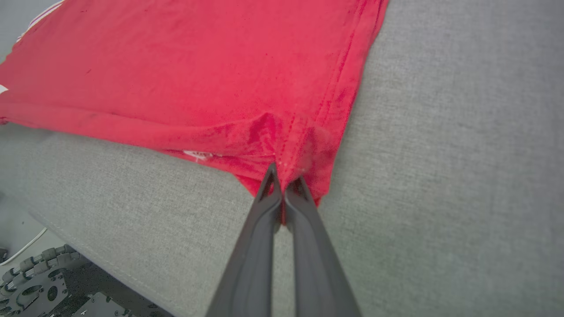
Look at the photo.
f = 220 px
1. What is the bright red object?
A piece of fabric, possibly a garment.
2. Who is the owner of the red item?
The photo cannot show that.
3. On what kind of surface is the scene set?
The scene is set on a plain grey surface.
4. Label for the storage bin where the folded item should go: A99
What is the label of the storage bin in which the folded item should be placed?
The folded item should be placed in the storage bin labelled A99.
5. Compute the depth of the spot near (102,306) in camera coordinates. Answer in millimetres. No need to be exact.
367
